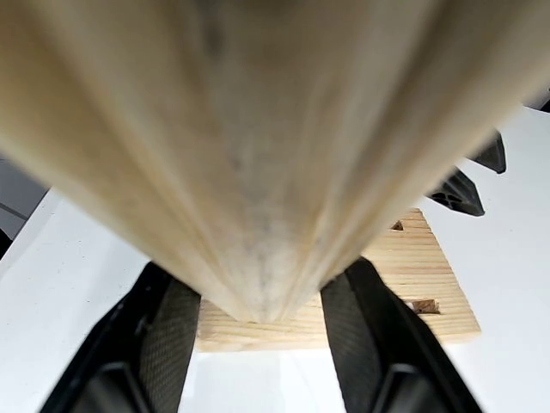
Estimate the distance from the camera to point (505, 262).
A) 19 inches
B) 57 inches
C) 33 inches
D) 11 inches
D
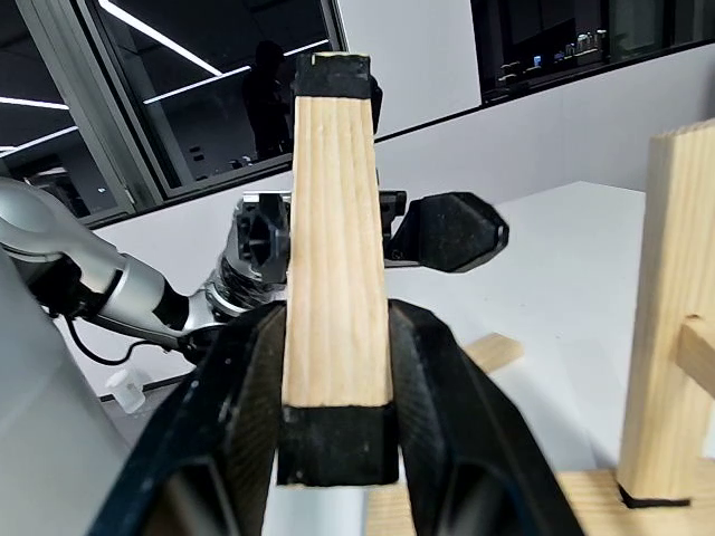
Estimate the distance from the camera to point (21, 292).
A) 5 inches
B) 8 inches
B
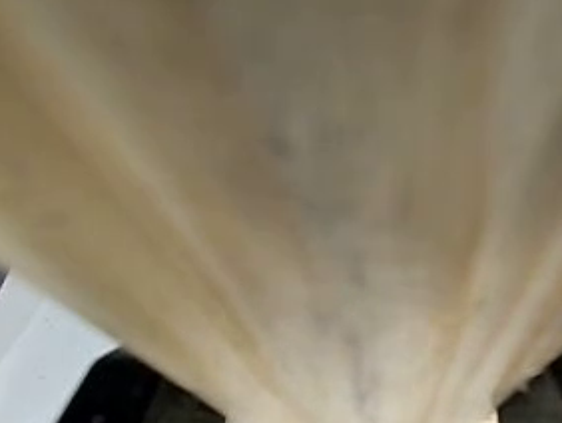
Estimate the distance from the camera to point (156, 410).
A) 3 inches
B) 2 inches
C) 6 inches
D) 4 inches
A
